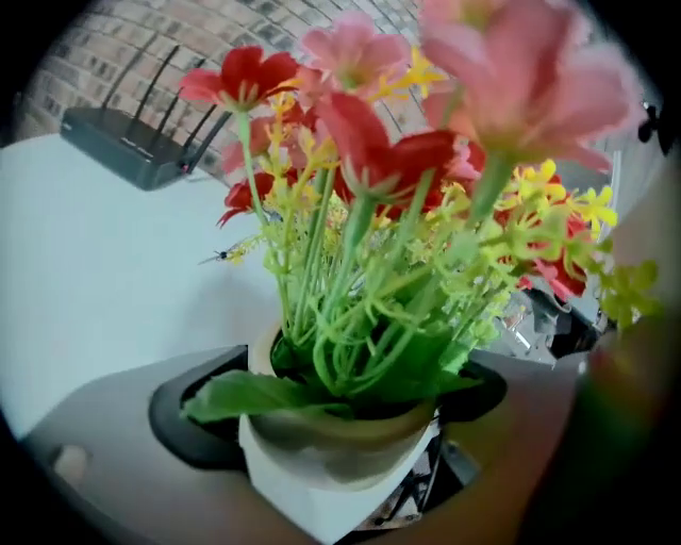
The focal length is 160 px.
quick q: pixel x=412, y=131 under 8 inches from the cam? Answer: no
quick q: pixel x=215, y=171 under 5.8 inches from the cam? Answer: no
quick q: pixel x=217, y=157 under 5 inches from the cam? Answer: no
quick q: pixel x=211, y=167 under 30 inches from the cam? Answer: yes
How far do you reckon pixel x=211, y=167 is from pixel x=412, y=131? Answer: about 0.621 meters
